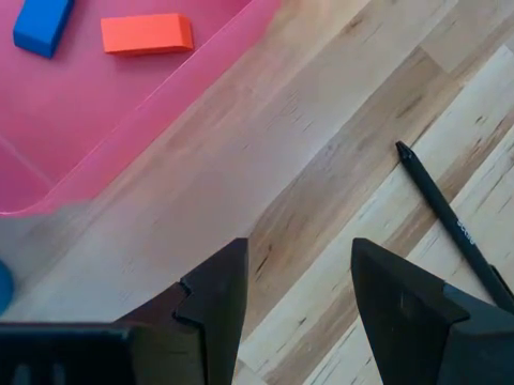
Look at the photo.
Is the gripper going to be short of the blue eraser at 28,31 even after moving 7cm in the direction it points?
Yes.
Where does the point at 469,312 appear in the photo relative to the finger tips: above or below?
The point at 469,312 appears below the finger tips in the photo.
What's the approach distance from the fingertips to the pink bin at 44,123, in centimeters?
The pink bin at 44,123: 10.0cm.
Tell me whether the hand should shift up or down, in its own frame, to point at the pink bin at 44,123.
In the tool frame, the vertical direction toward the pink bin at 44,123 is up.
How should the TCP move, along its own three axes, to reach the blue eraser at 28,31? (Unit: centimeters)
The fingertips will meet the blue eraser at 28,31 after a gripper-frame move of 14.4cm to the left, 7.6cm up and 10.9cm forward.
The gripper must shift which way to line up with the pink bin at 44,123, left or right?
The answer is left.
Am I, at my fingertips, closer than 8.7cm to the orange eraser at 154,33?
No.
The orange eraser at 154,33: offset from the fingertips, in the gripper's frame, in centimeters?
Go 7.9cm to the left, 7.5cm up and 12.1cm forward.
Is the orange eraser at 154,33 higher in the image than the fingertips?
Yes.
